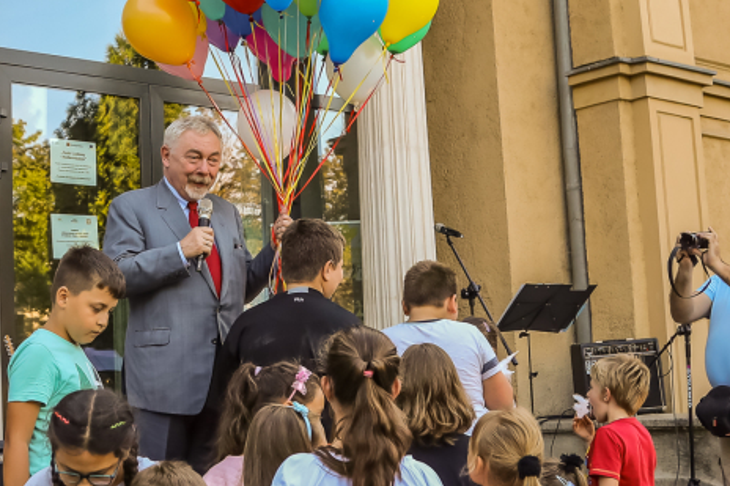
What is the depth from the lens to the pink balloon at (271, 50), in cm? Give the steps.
Edges: (247, 36), (290, 76)
True size across the line of sight ~ 30.4 cm
Size in pixels = sqrt((290 - 247)**2 + (76 - 36)**2) = 59 px
Focal length ~ 1120 px
Depth = focal length * true size / size in pixels = 1120 * 30.4 / 59 = 577.1 cm
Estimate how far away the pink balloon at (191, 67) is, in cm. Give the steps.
Edges: (161, 69), (207, 39)
True size across the line of sight ~ 28.6 cm
Size in pixels = sqrt((207 - 161)**2 + (69 - 39)**2) = 55 px
Depth = focal length * true size / size in pixels = 1120 * 28.6 / 55 = 582.4 cm
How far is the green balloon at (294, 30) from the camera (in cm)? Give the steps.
Edges: (265, 3), (307, 53)
True size across the line of sight ~ 32.8 cm
Size in pixels = sqrt((307 - 265)**2 + (53 - 3)**2) = 65 px
Depth = focal length * true size / size in pixels = 1120 * 32.8 / 65 = 565.2 cm
